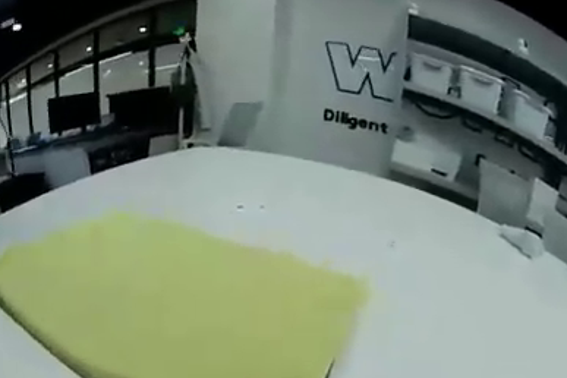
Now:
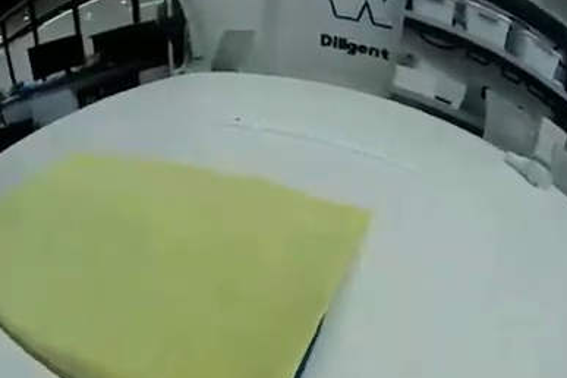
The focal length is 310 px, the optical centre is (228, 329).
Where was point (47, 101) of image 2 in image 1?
[60, 158]
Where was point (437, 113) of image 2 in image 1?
[433, 189]
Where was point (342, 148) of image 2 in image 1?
[341, 239]
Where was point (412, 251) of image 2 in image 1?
[406, 352]
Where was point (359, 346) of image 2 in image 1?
out of view
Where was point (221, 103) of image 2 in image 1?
[226, 184]
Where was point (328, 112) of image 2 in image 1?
[329, 196]
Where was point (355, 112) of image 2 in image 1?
[355, 195]
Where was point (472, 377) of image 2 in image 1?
out of view
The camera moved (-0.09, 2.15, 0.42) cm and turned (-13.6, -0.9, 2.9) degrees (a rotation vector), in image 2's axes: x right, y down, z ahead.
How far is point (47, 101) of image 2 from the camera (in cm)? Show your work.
In image 1: (60, 158)
Lens distortion: too large to triangulate
Depth ≈ 143.4 cm
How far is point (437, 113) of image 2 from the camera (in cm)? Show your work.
In image 1: (433, 189)
Lens distortion: too large to triangulate
Depth ≈ 130.2 cm
